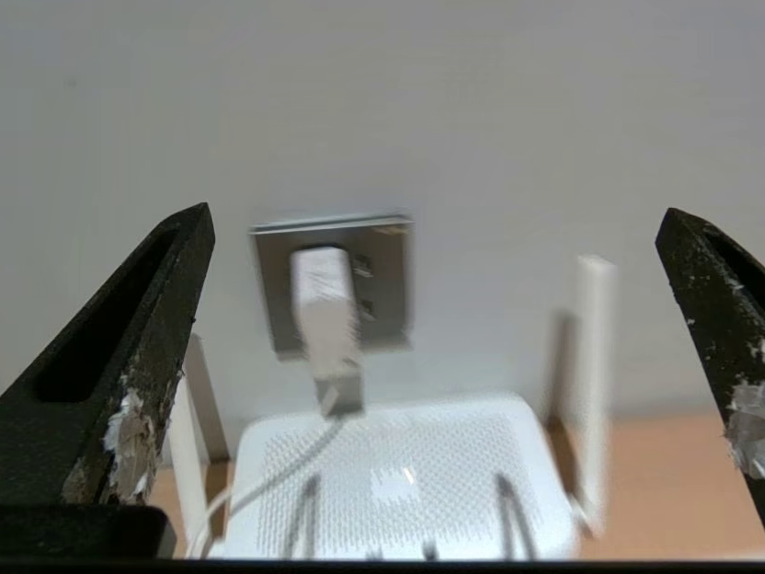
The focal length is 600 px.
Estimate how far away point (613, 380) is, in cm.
45.9
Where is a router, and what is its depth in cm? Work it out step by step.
Pixel: (394, 472)
Opposite edges: (237, 486), (558, 474)
Apparent size = sqrt((558 - 237)^2 + (486 - 474)^2) = 321 px
True size: about 22.1 cm
Distance = focal length * true size / apparent size = 600 * 22.1 / 321 = 41.3 cm
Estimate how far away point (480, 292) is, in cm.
40.7
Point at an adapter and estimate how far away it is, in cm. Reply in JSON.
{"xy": [324, 306], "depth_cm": 34.0}
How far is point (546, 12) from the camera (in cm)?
32.4
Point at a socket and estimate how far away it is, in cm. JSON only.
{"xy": [387, 279], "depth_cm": 38.4}
